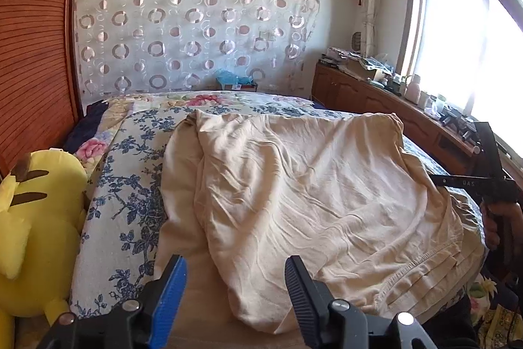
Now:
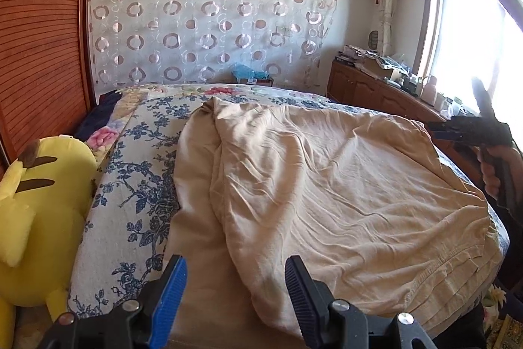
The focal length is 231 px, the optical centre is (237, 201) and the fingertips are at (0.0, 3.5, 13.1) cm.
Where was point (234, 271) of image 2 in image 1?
[217, 273]
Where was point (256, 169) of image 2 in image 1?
[235, 180]
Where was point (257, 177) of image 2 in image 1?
[236, 187]
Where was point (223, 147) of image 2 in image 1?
[205, 160]
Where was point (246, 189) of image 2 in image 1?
[226, 199]
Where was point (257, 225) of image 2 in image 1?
[236, 231]
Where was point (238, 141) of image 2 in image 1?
[218, 154]
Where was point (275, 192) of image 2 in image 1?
[252, 200]
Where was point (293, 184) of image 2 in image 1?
[269, 192]
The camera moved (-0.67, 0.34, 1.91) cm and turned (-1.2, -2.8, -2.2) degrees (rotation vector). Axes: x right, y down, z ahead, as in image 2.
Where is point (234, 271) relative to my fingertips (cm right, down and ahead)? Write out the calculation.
Match in image 1: (217, 273)
Lens distortion: small
Without the rotation = (217, 273) rotated by (1.2, 2.8, 2.2) degrees = (226, 267)
Parallax in x = 226 - 234 = -8 px, too small to triangulate
Depth by eye ≈ 14.6 cm
Right of the camera = (x - centre x) × depth / focal length = (234 - 237) × 14.6 / 231 = -0.2 cm
Down from the camera = (y - centre y) × depth / focal length = (271 - 201) × 14.6 / 231 = 4.4 cm
From the fingertips = (right, down, depth) - fingertips = (-0.2, 4.4, 14.6) - (0.0, 3.5, 13.1) = (-0.2, 0.9, 1.5) cm
Between the fingers? maybe
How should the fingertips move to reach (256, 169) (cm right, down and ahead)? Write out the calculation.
Match in image 1: (235, 180)
Lens distortion: small
Without the rotation = (235, 180) rotated by (1.2, 2.8, 2.2) degrees = (247, 175)
Parallax in x = 247 - 256 = -9 px, too small to triangulate
Depth by eye ≈ 19.7 cm
Right of the camera = (x - centre x) × depth / focal length = (256 - 237) × 19.7 / 231 = 1.6 cm
Down from the camera = (y - centre y) × depth / focal length = (169 - 201) × 19.7 / 231 = -2.7 cm
From the fingertips = (right, down, depth) - fingertips = (1.6, -2.7, 19.7) - (0.0, 3.5, 13.1) = (1.6, -6.2, 6.6) cm
Between the fingers? no
